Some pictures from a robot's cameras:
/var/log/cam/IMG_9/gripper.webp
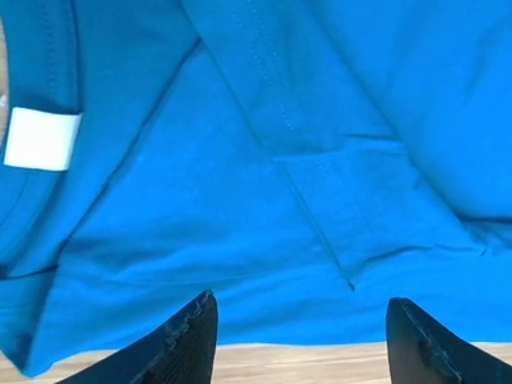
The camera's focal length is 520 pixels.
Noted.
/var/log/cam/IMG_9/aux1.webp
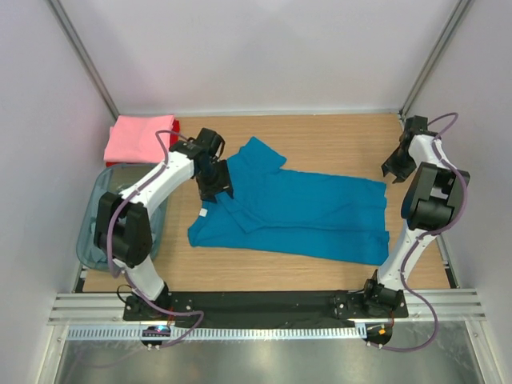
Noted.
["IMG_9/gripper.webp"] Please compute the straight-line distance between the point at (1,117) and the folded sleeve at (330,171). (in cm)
13.2 centimetres.
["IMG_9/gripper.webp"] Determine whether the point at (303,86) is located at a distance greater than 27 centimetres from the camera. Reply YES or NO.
NO.
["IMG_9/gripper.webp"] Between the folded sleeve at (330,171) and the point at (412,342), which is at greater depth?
The folded sleeve at (330,171).
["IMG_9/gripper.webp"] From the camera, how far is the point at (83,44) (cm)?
19.3 centimetres.
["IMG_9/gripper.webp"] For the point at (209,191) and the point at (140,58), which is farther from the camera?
The point at (209,191).
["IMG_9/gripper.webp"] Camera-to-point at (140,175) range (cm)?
22.2 centimetres.
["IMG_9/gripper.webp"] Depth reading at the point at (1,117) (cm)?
20.7 centimetres.
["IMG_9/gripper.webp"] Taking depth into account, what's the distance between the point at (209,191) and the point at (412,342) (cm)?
14.2 centimetres.
